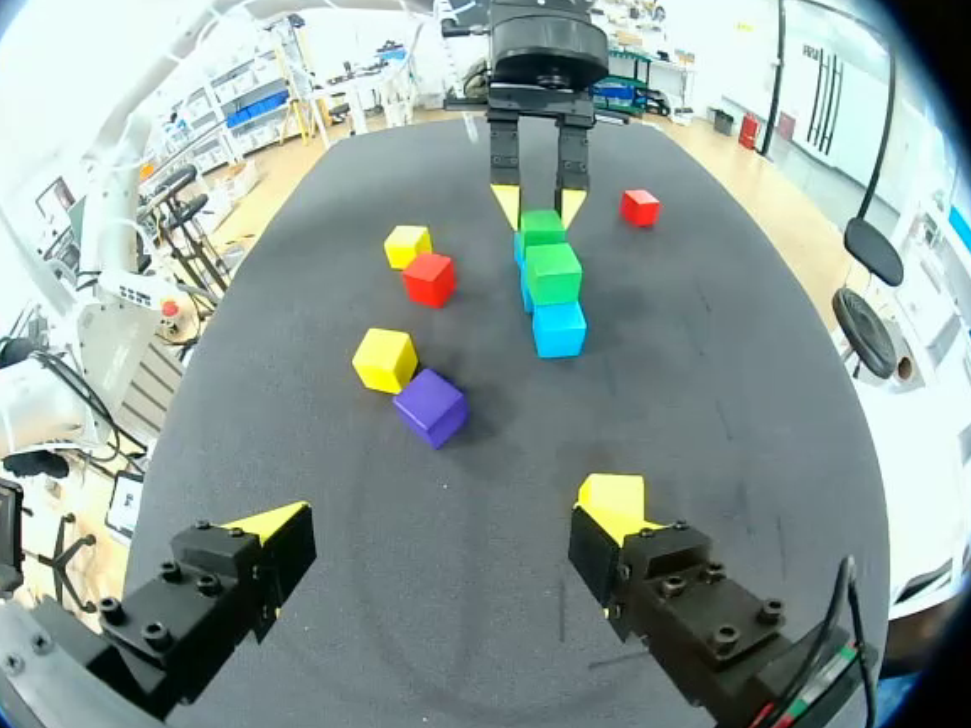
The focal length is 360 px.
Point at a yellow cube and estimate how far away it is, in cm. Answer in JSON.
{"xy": [385, 361], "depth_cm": 21.7}
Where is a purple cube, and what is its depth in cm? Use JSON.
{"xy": [430, 403], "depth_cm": 19.8}
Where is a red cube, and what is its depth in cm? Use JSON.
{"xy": [430, 277], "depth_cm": 25.7}
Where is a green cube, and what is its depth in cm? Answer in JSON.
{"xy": [553, 270], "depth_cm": 20.4}
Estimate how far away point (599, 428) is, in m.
0.208
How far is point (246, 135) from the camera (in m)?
3.092
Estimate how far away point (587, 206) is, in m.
0.341
